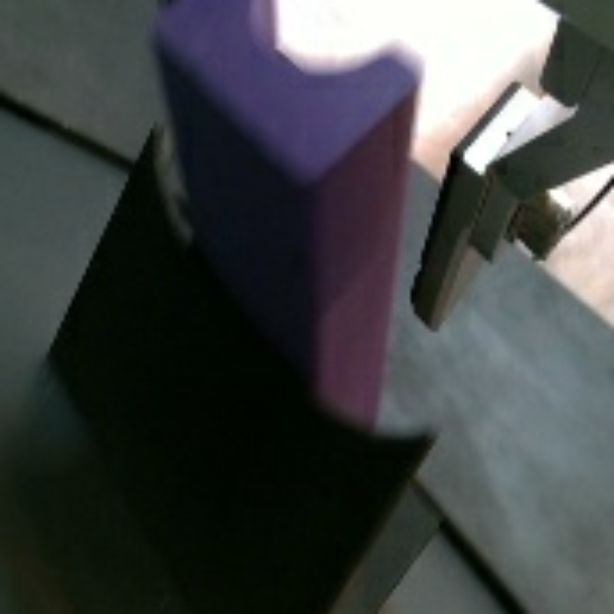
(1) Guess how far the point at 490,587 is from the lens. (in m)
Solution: 0.341 m.
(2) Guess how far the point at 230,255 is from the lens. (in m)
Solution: 0.151 m.
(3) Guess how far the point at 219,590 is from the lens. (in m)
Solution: 0.157 m.
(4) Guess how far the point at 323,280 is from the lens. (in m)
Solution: 0.127 m.
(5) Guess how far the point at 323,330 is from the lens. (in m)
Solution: 0.140 m.
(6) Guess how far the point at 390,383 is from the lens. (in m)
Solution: 0.396 m.
